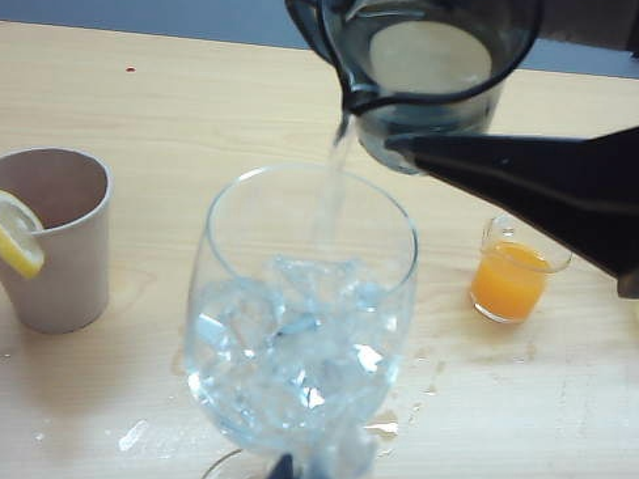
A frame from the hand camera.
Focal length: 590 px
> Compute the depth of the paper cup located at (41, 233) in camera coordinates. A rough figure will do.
About 0.31 m
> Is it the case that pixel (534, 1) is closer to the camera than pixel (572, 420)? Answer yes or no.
Yes
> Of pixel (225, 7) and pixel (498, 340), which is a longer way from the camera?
Pixel (225, 7)
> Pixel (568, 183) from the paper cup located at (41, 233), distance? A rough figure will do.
About 0.26 m
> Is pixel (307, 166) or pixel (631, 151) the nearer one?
Pixel (631, 151)
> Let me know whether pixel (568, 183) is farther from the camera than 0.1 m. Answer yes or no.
Yes
